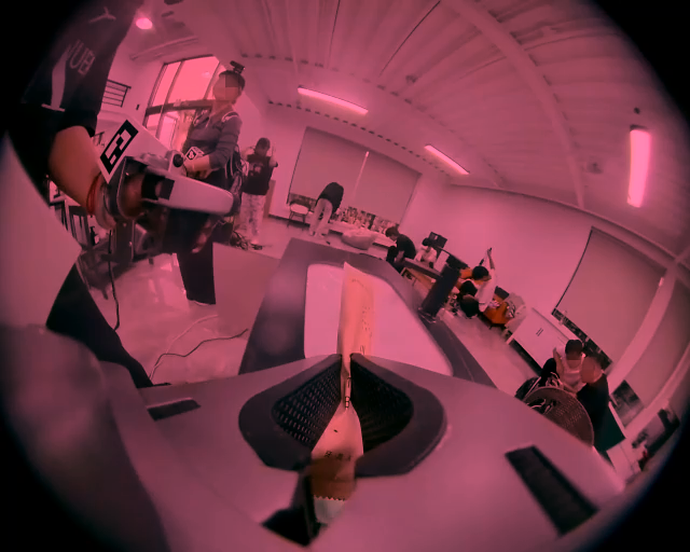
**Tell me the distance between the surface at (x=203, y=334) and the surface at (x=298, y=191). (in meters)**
4.21

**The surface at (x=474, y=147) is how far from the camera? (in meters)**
2.07

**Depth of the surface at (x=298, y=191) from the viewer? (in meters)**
4.04

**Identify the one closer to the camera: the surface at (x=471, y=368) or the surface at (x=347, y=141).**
surface at (x=471, y=368)

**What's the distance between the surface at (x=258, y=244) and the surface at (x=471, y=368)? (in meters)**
2.78

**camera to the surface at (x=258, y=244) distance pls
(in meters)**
2.37

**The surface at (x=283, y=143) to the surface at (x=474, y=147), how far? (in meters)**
4.29

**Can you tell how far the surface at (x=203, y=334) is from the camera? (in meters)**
0.83

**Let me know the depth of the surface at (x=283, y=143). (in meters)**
3.30

